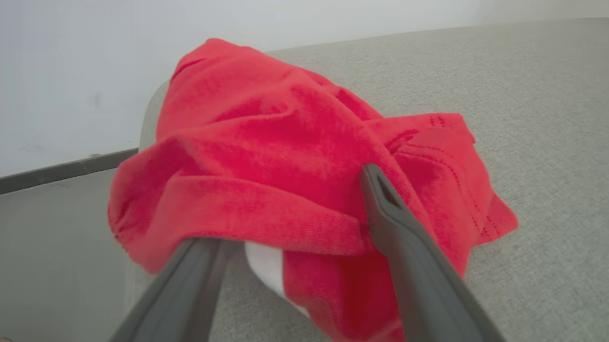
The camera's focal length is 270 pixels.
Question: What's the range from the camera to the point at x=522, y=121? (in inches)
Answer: Roughly 9.8 inches from the viewpoint.

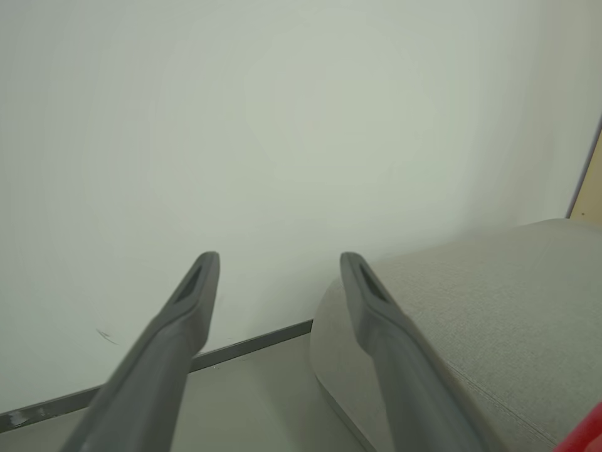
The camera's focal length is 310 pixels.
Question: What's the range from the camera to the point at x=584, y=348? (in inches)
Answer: Roughly 16.2 inches from the viewpoint.

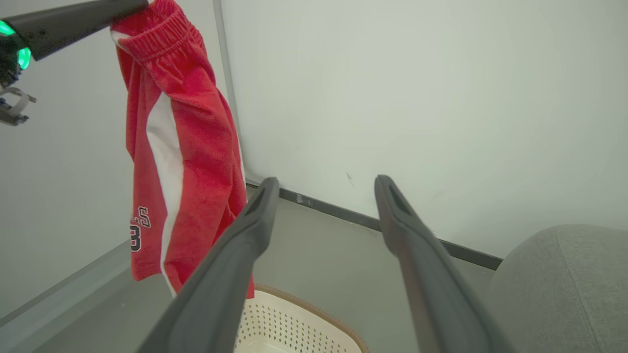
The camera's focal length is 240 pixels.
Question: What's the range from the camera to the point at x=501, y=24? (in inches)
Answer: Roughly 18.4 inches from the viewpoint.

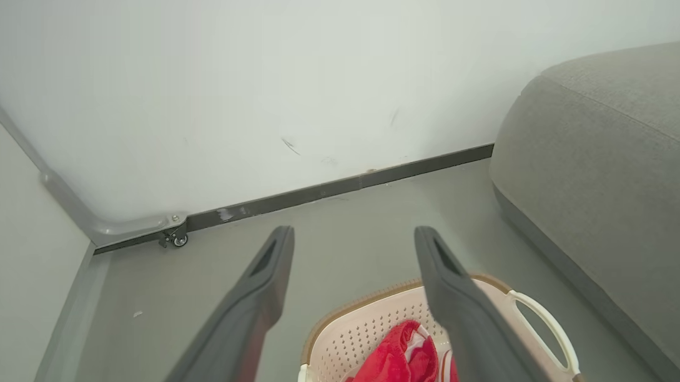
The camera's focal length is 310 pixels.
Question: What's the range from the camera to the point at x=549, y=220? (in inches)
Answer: Roughly 19.5 inches from the viewpoint.

